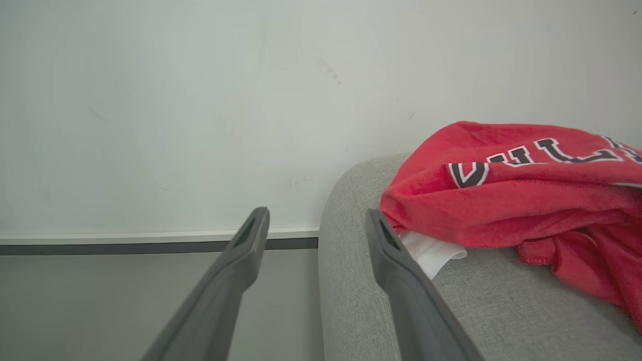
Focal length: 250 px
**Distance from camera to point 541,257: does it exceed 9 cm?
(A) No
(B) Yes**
B

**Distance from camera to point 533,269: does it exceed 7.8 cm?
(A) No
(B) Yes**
B

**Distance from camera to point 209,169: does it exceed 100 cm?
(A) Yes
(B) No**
B

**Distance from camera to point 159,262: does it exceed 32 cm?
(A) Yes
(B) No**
A

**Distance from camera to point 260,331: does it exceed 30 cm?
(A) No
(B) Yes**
B

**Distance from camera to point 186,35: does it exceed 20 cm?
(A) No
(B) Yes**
B

